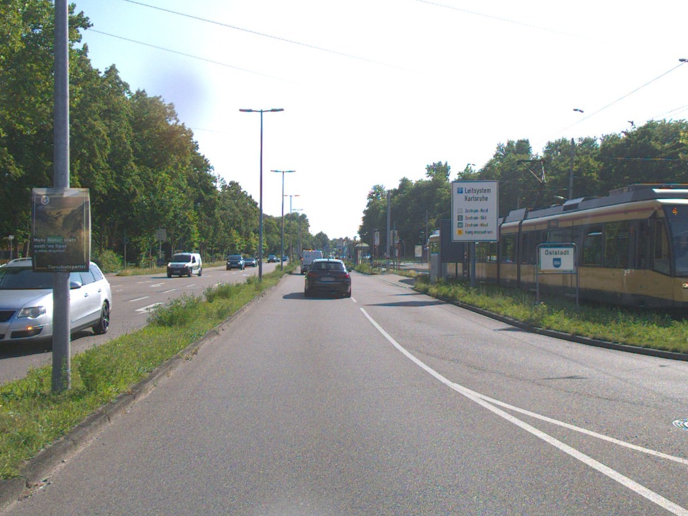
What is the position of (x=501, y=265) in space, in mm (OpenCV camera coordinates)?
(7205, 319, 34631)

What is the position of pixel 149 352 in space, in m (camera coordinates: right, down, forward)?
(-2.80, 1.29, 10.75)

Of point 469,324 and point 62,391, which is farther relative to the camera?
point 469,324

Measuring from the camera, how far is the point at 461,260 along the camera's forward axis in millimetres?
36981

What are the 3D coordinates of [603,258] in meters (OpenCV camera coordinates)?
(8.02, 0.01, 23.57)

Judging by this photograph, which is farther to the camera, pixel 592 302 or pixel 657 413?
pixel 592 302

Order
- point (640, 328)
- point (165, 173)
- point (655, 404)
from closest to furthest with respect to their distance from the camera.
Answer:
point (655, 404) < point (640, 328) < point (165, 173)

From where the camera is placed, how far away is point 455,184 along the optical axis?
31.3m

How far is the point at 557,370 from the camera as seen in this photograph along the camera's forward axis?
1070 centimetres

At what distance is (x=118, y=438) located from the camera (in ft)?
20.4

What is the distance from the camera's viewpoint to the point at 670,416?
7.51m

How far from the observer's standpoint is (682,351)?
12716mm

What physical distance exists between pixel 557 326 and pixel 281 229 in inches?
2029

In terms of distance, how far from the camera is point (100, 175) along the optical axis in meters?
57.0

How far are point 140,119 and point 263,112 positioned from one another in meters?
34.5

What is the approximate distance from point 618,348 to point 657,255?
8651mm

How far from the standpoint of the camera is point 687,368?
11082mm

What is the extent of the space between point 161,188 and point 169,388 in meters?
67.9

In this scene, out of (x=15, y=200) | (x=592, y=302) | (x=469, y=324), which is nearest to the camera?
(x=469, y=324)

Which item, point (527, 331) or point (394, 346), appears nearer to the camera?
point (394, 346)

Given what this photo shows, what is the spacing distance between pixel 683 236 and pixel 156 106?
187ft

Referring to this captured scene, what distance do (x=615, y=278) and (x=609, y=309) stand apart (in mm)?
1822

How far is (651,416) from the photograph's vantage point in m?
7.54
